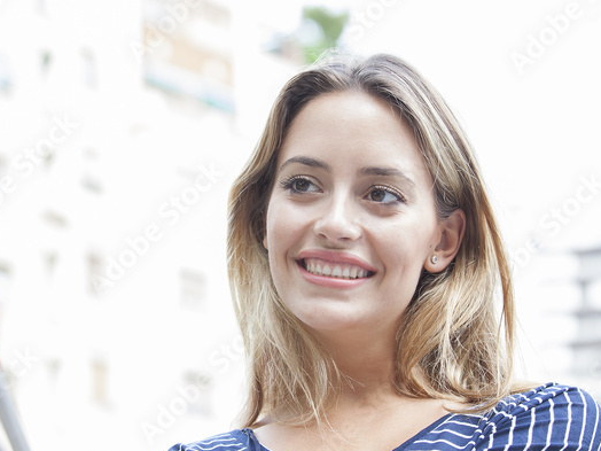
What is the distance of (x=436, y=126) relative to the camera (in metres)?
1.86

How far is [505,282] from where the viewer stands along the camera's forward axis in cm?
196

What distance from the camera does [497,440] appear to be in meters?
1.64

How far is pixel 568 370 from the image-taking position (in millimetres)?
77159

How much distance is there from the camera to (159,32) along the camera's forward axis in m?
28.4

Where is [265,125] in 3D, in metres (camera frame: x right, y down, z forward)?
(-0.06, -0.16, 2.01)

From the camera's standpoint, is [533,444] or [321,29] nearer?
[533,444]

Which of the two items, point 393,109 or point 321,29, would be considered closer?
point 393,109

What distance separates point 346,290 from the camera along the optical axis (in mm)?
1792

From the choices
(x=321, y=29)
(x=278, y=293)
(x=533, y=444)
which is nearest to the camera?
(x=533, y=444)

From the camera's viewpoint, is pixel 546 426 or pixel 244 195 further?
pixel 244 195

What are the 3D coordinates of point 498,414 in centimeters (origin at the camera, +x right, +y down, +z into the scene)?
(27, 26, 170)

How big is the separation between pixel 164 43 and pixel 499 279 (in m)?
30.5

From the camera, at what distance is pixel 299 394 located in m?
1.92

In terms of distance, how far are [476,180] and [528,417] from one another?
16.1 inches

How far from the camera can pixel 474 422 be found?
1.74m

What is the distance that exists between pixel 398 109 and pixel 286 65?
29.0 metres

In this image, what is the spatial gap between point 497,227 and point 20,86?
25.6 m

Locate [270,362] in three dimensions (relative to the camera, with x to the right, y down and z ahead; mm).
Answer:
(-49, 221, 2007)

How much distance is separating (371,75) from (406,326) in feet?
1.26

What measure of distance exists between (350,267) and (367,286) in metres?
0.04

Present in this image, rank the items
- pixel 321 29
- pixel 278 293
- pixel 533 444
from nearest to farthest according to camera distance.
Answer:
1. pixel 533 444
2. pixel 278 293
3. pixel 321 29

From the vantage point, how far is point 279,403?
1.97 meters
